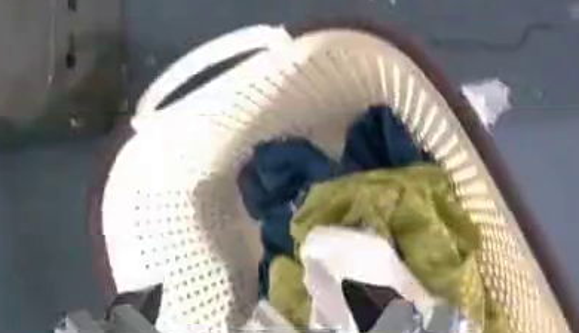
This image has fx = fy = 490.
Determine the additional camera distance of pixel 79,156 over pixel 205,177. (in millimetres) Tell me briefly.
74 mm, approximately.
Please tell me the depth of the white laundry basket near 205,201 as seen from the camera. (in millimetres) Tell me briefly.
429 mm, roughly.
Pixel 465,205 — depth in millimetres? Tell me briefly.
Maybe 361 mm.
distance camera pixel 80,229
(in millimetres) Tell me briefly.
492 mm or so.
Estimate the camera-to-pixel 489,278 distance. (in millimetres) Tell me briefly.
366 mm or so.
